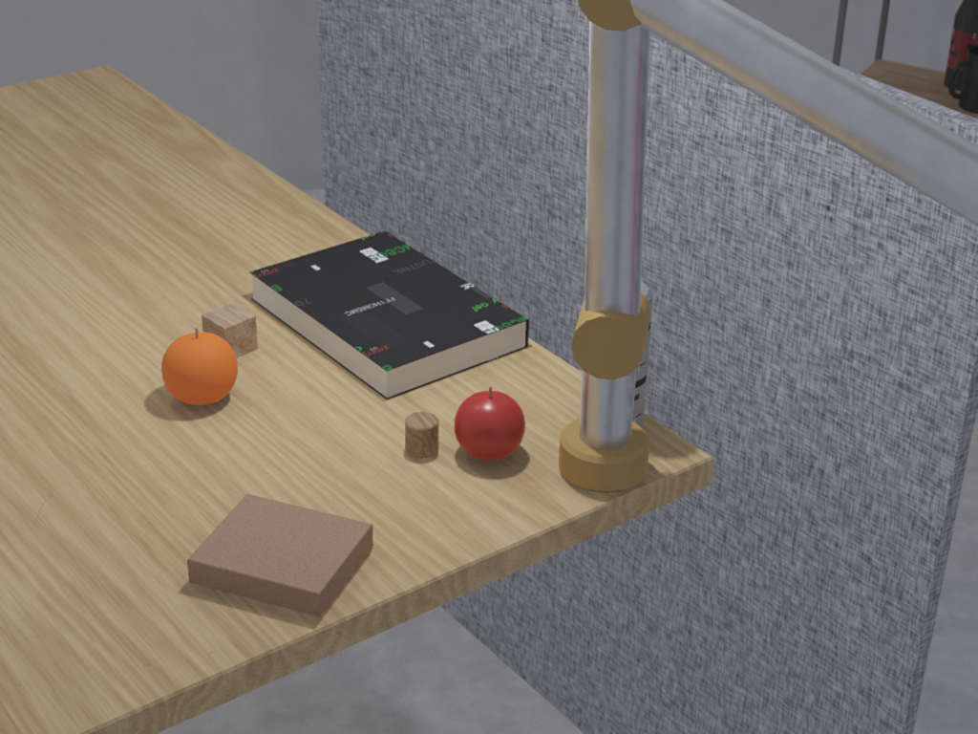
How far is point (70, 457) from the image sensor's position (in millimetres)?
1387

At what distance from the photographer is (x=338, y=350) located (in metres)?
1.53

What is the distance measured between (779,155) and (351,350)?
52.7 centimetres

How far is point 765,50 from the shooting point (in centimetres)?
109.9

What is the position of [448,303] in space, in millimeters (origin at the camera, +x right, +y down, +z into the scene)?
(-39, -62, 1574)

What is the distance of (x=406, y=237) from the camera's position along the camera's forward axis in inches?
94.07

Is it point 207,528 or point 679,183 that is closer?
point 207,528

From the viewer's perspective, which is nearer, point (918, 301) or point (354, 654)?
point (918, 301)

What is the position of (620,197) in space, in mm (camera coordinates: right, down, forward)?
(100, -129, 1234)

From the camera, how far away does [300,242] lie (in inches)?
69.13

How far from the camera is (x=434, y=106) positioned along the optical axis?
2.23 m

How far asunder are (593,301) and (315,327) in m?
0.36

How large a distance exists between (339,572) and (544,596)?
117.4cm

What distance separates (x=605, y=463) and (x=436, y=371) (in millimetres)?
234

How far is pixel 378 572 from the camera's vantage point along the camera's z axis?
1257 mm

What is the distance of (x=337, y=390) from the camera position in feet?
4.89

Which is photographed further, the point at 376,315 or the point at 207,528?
the point at 376,315

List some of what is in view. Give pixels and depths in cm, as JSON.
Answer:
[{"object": "cube", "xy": [232, 328], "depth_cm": 152.0}, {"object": "book", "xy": [389, 313], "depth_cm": 155.5}]
